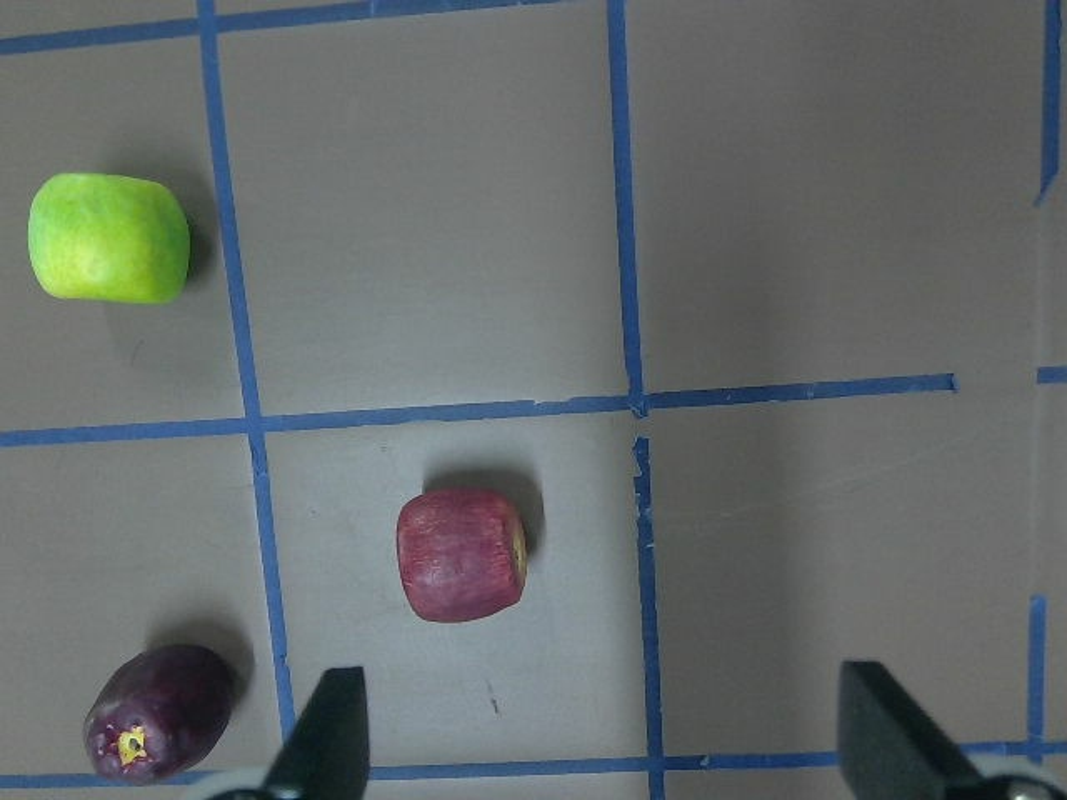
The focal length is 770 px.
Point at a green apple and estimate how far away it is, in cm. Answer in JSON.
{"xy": [109, 239], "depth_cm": 41.0}
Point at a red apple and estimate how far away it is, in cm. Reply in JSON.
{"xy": [462, 555], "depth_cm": 42.3}
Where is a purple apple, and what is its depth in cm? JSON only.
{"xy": [159, 715], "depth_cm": 44.0}
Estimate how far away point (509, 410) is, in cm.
48.1
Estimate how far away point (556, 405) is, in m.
0.48
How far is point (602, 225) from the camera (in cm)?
46.2
